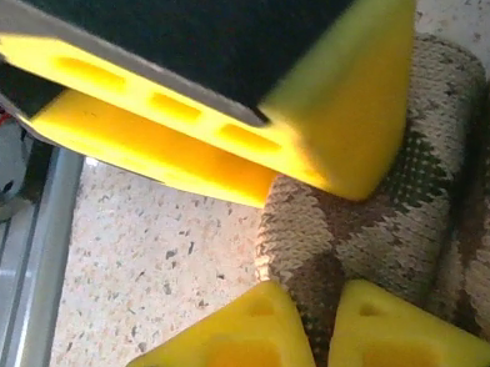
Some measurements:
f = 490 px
- Is the gripper's alignment error with respect to the checkered sock at pixel x=354, y=209 more than 3 centimeters? (yes/no)
- no
- Someone wants to drag the checkered sock at pixel x=354, y=209 to the metal rail at pixel x=4, y=252. Do they drag it right or left in the picture?
- left
- Is the checkered sock at pixel x=354, y=209 at a larger or smaller distance from the camera than the metal rail at pixel x=4, y=252? Say farther or closer.
- closer
